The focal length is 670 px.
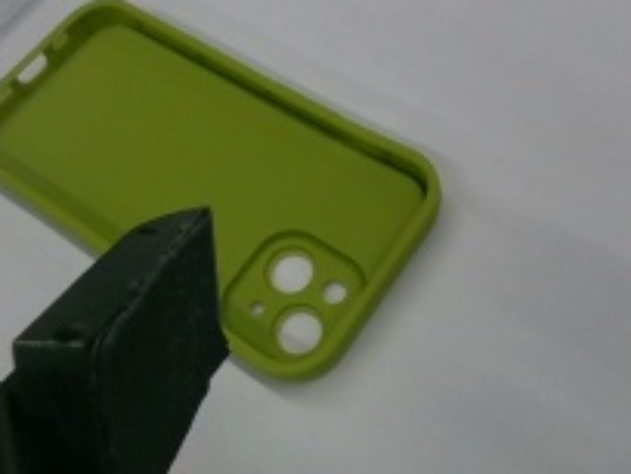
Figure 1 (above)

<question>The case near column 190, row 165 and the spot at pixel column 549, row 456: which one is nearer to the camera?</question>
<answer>the spot at pixel column 549, row 456</answer>
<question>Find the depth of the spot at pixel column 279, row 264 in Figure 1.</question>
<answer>8.0 in</answer>
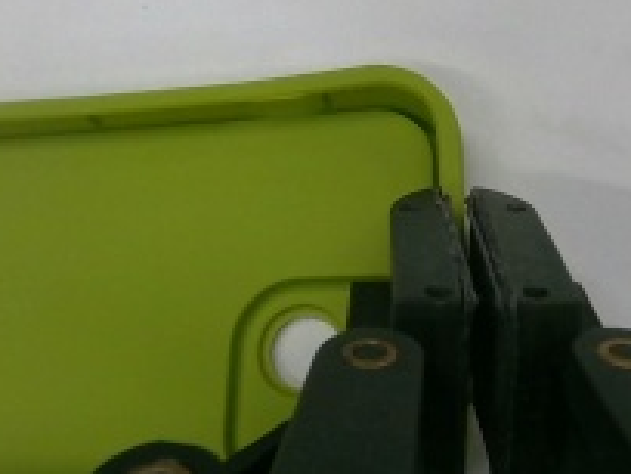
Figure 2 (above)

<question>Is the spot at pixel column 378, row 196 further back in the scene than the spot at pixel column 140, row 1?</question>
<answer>no</answer>
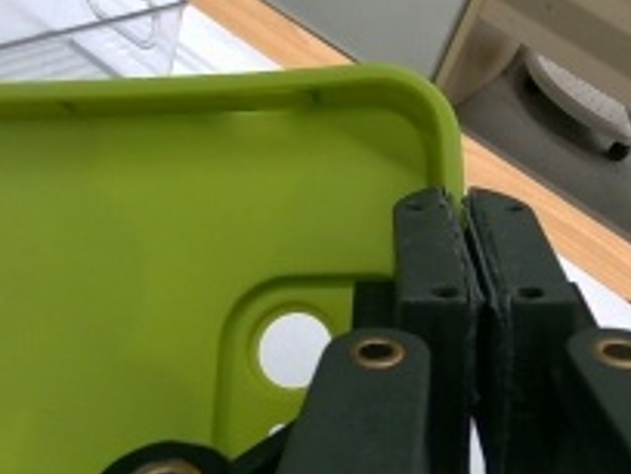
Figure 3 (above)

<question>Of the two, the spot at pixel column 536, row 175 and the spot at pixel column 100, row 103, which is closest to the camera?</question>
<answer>the spot at pixel column 100, row 103</answer>
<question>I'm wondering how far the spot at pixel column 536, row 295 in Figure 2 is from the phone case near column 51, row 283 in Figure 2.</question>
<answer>3.4 in</answer>
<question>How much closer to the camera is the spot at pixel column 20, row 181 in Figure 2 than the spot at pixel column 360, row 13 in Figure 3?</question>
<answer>58.1 in</answer>
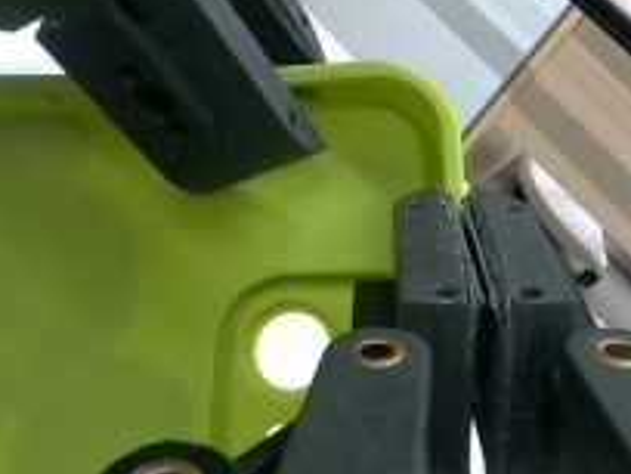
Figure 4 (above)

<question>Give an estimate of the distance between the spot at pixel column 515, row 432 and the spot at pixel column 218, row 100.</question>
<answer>2.6 in</answer>
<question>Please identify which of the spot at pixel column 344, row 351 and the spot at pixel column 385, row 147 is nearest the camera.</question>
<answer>the spot at pixel column 344, row 351</answer>
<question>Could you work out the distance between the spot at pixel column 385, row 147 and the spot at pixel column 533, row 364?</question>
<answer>2.0 in</answer>
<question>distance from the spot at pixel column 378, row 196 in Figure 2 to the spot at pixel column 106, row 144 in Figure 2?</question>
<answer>2.1 in</answer>
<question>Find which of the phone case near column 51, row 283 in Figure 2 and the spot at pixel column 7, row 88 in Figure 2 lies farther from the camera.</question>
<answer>the spot at pixel column 7, row 88 in Figure 2</answer>
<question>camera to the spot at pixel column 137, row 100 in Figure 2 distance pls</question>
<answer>4.9 in</answer>
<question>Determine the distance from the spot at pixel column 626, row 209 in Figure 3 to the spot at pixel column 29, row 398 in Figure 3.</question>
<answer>70.4 in</answer>
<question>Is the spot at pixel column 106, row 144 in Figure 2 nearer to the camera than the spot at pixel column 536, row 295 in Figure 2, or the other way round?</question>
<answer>the spot at pixel column 536, row 295 in Figure 2</answer>
